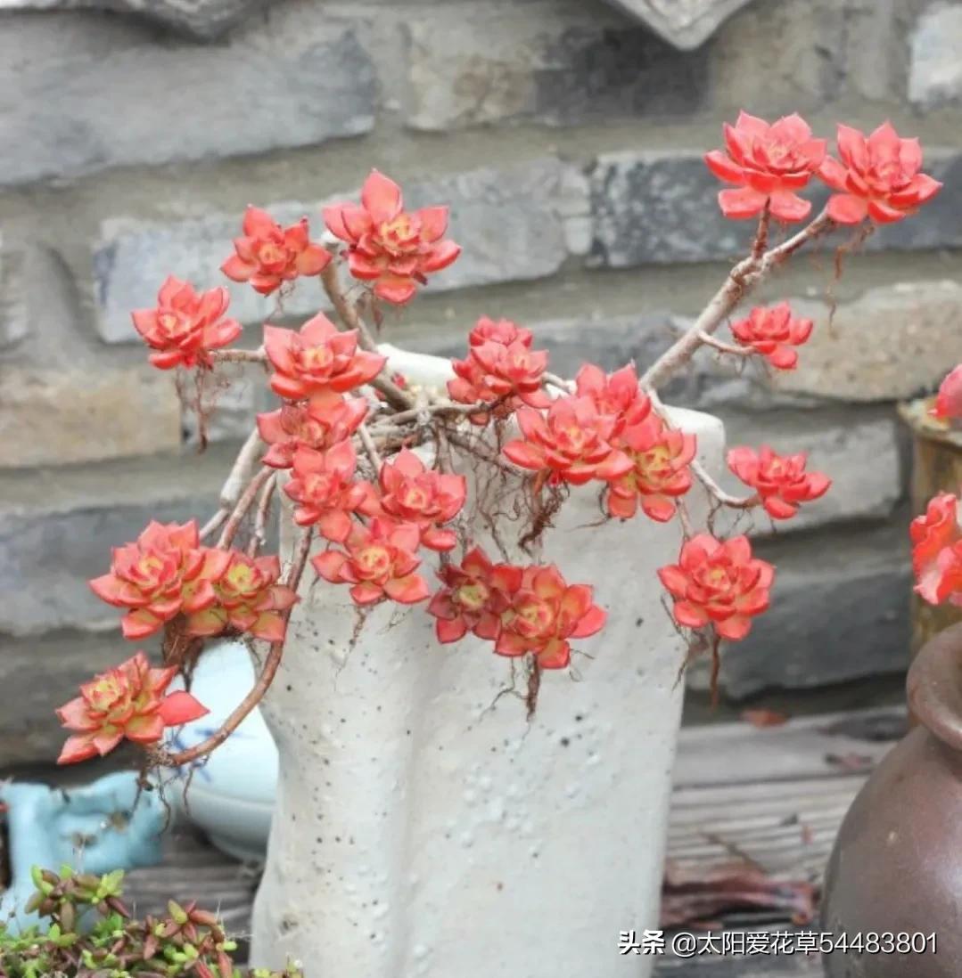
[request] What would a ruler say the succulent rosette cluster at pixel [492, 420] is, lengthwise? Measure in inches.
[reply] 12.5 inches
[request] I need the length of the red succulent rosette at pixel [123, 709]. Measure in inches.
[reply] 1.9 inches
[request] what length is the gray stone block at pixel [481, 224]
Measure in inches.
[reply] 9.2 inches
